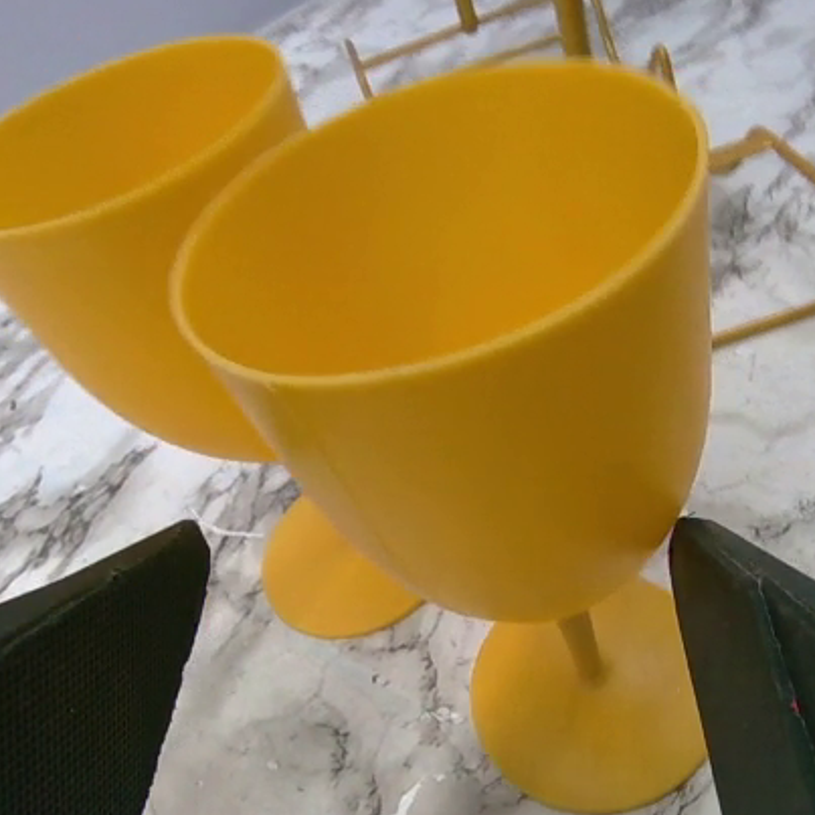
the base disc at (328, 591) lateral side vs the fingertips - Left
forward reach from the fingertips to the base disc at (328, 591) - 2 inches
